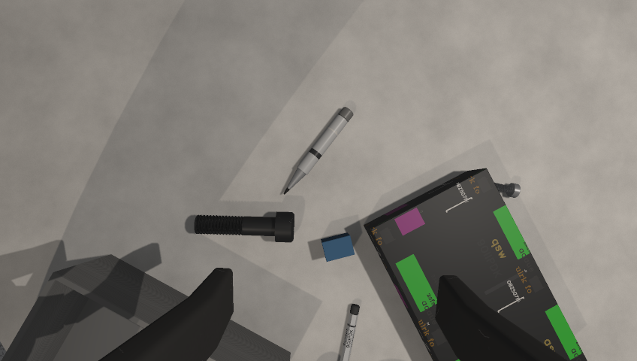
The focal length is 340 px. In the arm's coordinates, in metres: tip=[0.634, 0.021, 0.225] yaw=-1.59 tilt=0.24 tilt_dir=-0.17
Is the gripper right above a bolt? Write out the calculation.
Bolt: at (249, 226)
Going straight down, the gripper lands at: (314, 222)
Offset right in the picture ≈ -0.066 m
Offset up in the picture ≈ -0.003 m
Picture right, in the arm's axes = (cos(yaw), sin(yaw)) = (cos(-1.59), sin(-1.59)) = (-0.019, -1.000)
Picture up, in the arm's axes = (-sin(yaw), cos(yaw)) = (1.000, -0.019)
Move = offset right · picture right + offset up · picture up = -0.066 · (-0.019, -1.000) + (-0.003) · (1.000, -0.019) = (-0.002, 0.066) m
Goal = tip + move = (0.634, 0.021) + (-0.002, 0.066) = (0.632, 0.087) m
Distance to move = √((-0.002)² + 0.066²) = 0.066 m
Lined up (within 0.02 m)? 0.066 ≥ 0.02, so no
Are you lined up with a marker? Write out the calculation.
Marker: at (321, 146)
Going straight down, the gripper lands at: (314, 222)
Offset right in the picture ≈ 0.003 m
Offset up in the picture ≈ 0.080 m
Picture right, in the arm's axes = (cos(yaw), sin(yaw)) = (cos(-1.59), sin(-1.59)) = (-0.019, -1.000)
Picture up, in the arm's axes = (-sin(yaw), cos(yaw)) = (1.000, -0.019)
Move = offset right · picture right + offset up · picture up = 0.003 · (-0.019, -1.000) + 0.080 · (1.000, -0.019) = (0.080, -0.005) m
Goal = tip + move = (0.634, 0.021) + (0.080, -0.005) = (0.714, 0.016) m
Distance to move = √(0.080² + (-0.005)²) = 0.080 m
Lined up (within 0.02 m)? 0.080 ≥ 0.02, so no
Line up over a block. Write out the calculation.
Block: at (337, 247)
Going straight down, the gripper lands at: (314, 222)
Offset right in the picture ≈ 0.023 m
Offset up in the picture ≈ -0.022 m
Picture right, in the arm's axes = (cos(yaw), sin(yaw)) = (cos(-1.59), sin(-1.59)) = (-0.019, -1.000)
Picture up, in the arm's axes = (-sin(yaw), cos(yaw)) = (1.000, -0.019)
Move = offset right · picture right + offset up · picture up = 0.023 · (-0.019, -1.000) + (-0.022) · (1.000, -0.019) = (-0.022, -0.023) m
Goal = tip + move = (0.634, 0.021) + (-0.022, -0.023) = (0.612, -0.002) m
Distance to move = √((-0.022)² + (-0.023)²) = 0.032 m
Already lined up (within 0.02 m)? 0.032 ≥ 0.02, so no
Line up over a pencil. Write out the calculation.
Pencil: at (350, 332)
Going straight down, the gripper lands at: (314, 222)
Offset right in the picture ≈ 0.041 m
Offset up in the picture ≈ -0.112 m
Picture right, in the arm's axes = (cos(yaw), sin(yaw)) = (cos(-1.59), sin(-1.59)) = (-0.019, -1.000)
Picture up, in the arm's axes = (-sin(yaw), cos(yaw)) = (1.000, -0.019)
Move = offset right · picture right + offset up · picture up = 0.041 · (-0.019, -1.000) + (-0.112) · (1.000, -0.019) = (-0.113, -0.039) m
Goal = tip + move = (0.634, 0.021) + (-0.113, -0.039) = (0.521, -0.018) m
Distance to move = √((-0.113)² + (-0.039)²) = 0.120 m
Already lined up (within 0.02 m)? 0.120 ≥ 0.02, so no
